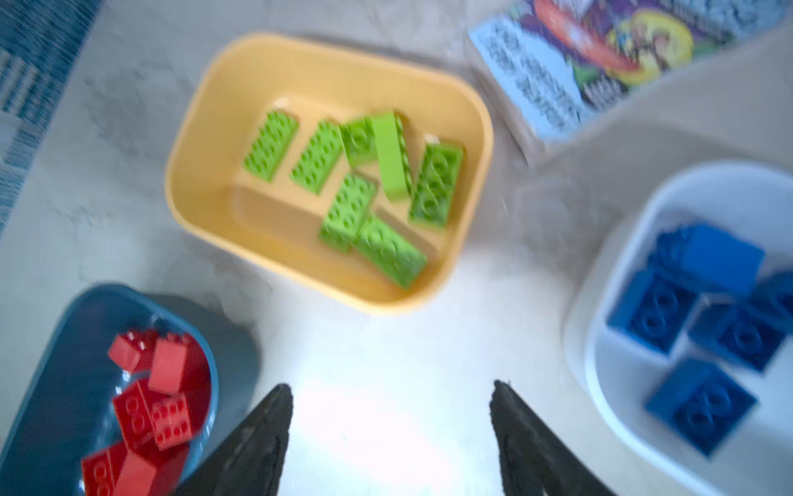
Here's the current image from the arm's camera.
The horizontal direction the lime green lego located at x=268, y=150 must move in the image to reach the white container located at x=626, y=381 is right.
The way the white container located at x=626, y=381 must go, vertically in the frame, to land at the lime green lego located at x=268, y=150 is up.
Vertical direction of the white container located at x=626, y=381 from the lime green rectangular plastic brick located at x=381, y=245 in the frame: down
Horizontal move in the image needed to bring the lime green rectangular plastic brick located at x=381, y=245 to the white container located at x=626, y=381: right.
